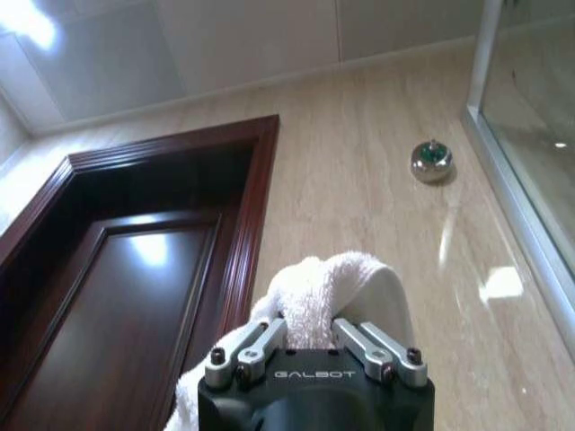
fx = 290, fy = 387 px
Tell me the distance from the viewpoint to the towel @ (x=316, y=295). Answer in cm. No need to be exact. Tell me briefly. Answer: 18cm from the camera.
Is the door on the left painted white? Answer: No, it is dark reddish-brown.
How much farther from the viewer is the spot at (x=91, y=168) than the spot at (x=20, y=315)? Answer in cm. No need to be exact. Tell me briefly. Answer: Approximately 20cm.
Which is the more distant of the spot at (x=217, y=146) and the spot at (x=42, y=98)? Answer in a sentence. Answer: The spot at (x=42, y=98) is deeper.
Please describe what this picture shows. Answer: A robotic gripper holds a white towel in a room with a beige stone-patterned wall, a dark wooden door, a round metallic fixture and a metal-framed glass panel.
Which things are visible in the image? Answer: Gripper, towel, door, wall, round metallic fixture, glass panel, ceiling
